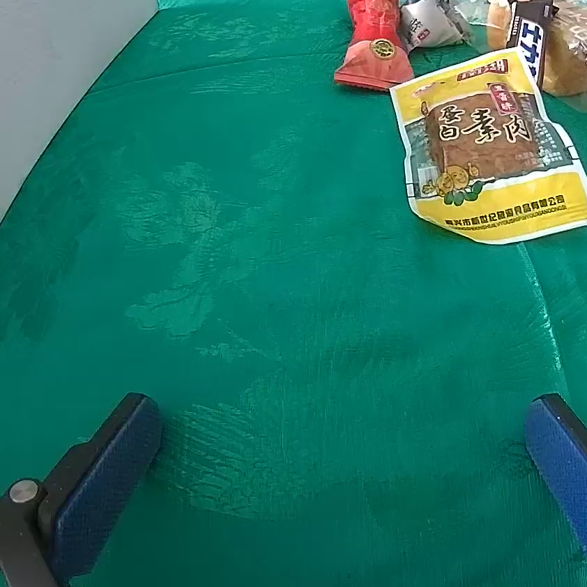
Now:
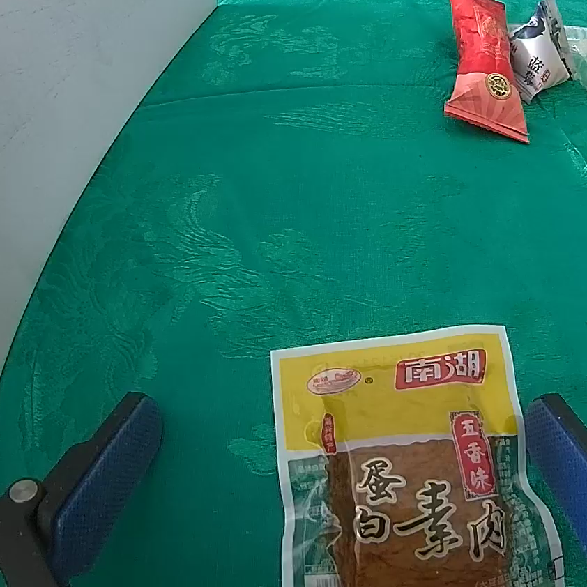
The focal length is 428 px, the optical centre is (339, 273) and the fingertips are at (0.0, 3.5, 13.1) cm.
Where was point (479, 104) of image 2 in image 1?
[366, 67]
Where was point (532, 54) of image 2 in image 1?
[412, 16]
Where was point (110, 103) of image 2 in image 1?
[61, 90]
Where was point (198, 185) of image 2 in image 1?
[124, 142]
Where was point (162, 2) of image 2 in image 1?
[105, 9]
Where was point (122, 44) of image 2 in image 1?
[71, 43]
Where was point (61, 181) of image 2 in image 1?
[18, 150]
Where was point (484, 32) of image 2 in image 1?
[370, 8]
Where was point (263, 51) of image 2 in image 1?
[190, 42]
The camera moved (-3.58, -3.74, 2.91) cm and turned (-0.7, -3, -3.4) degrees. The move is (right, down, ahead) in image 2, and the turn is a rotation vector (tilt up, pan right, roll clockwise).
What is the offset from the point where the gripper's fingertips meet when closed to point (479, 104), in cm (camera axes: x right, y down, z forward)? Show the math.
Match in image 1: (366, 67)
Lens distortion: too large to triangulate
Depth ~ 17.1 cm
Right of the camera ~ 6.2 cm
Down from the camera ~ -7.4 cm
From the fingertips = (right, down, depth) - fingertips = (6.2, -7.4, 17.1) - (0.0, 3.5, 13.1) = (6.2, -10.9, 4.0) cm
If I closed now, would that point be between the fingertips? no
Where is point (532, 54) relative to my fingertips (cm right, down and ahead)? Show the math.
Match in image 1: (412, 16)
Lens distortion: too large to triangulate
Depth ~ 18.9 cm
Right of the camera ~ 10.2 cm
Down from the camera ~ -11.7 cm
From the fingertips = (right, down, depth) - fingertips = (10.2, -11.7, 18.9) - (0.0, 3.5, 13.1) = (10.2, -15.2, 5.8) cm
If I closed now, would that point be between the fingertips? no
